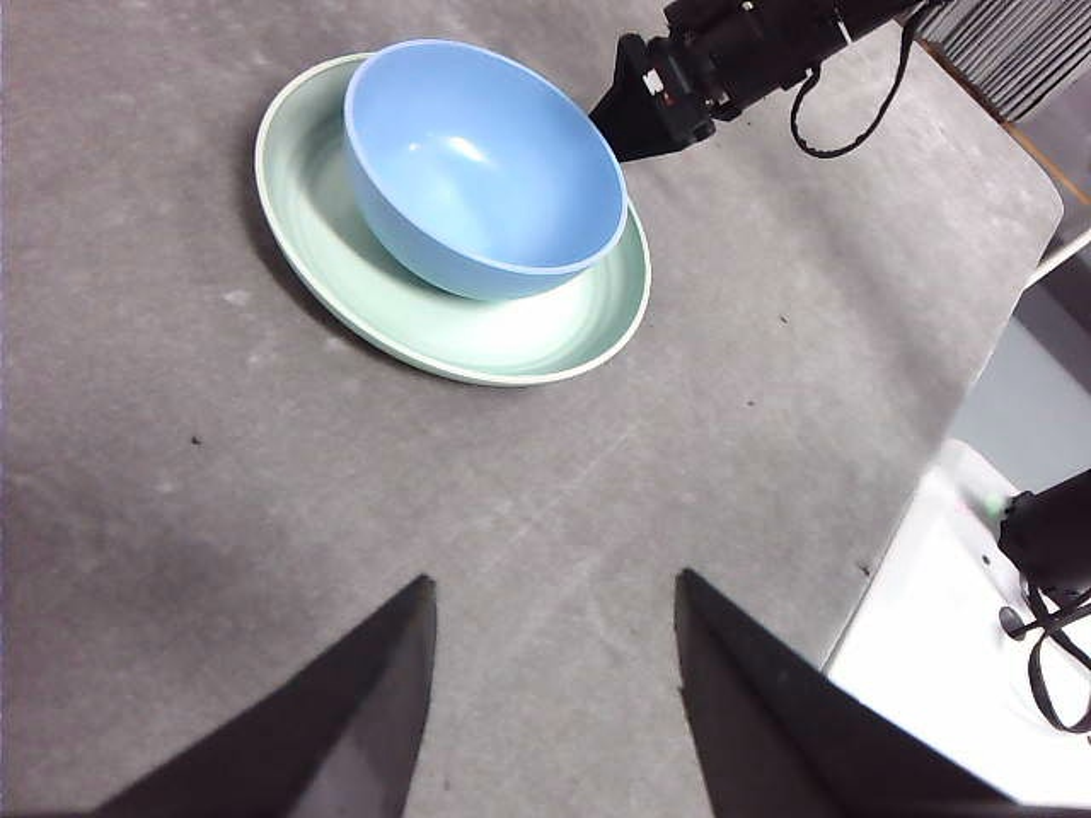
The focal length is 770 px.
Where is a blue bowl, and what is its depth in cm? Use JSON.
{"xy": [490, 186], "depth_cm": 41.4}
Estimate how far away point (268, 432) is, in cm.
30.5
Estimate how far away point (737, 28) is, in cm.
38.3
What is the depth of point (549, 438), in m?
0.37
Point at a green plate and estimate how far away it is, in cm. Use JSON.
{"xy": [551, 336], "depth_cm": 39.0}
